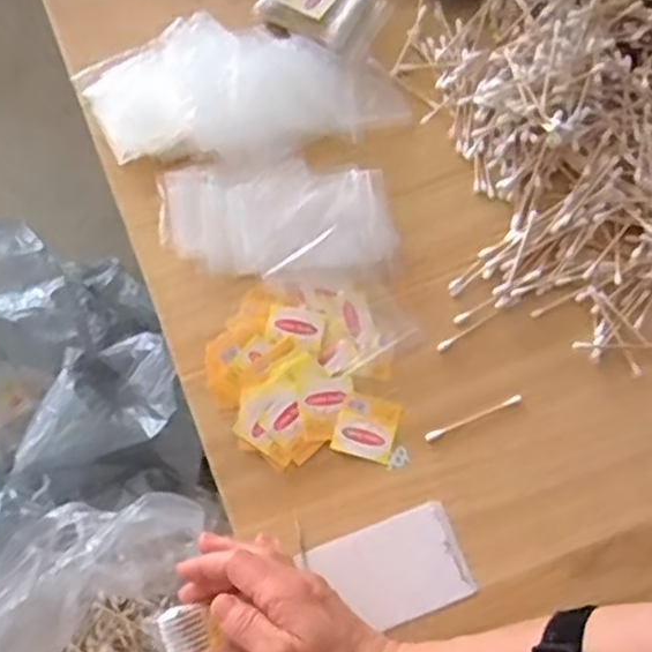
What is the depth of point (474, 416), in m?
0.519
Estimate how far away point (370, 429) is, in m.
0.509
